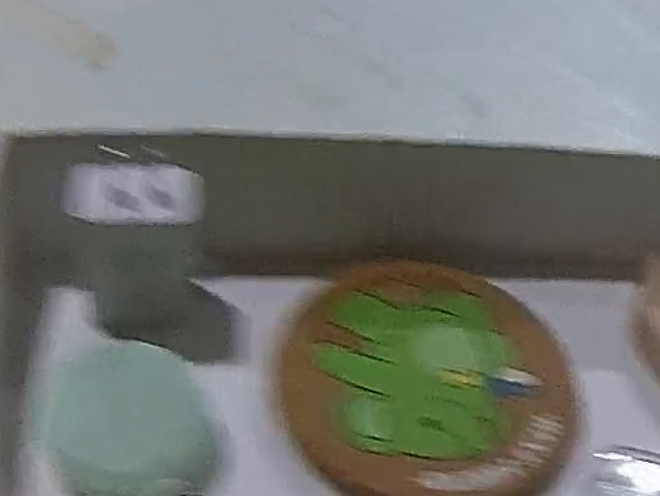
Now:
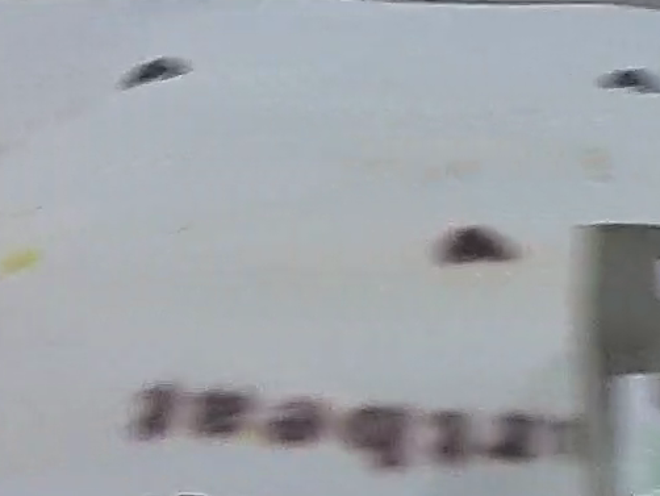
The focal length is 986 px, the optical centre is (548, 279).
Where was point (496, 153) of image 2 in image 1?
[0, 46]
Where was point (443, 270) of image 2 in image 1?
out of view
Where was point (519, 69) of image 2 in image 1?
out of view
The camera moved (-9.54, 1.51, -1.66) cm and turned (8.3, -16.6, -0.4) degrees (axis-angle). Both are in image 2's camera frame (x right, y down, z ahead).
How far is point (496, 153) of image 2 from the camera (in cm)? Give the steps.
In image 1: (0, 46)
Lens distortion: too large to triangulate
Depth by eye ≈ 45.2 cm
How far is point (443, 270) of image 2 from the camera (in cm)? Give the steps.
In image 1: out of view, so can't triangulate
Depth by eye ≈ 38.2 cm
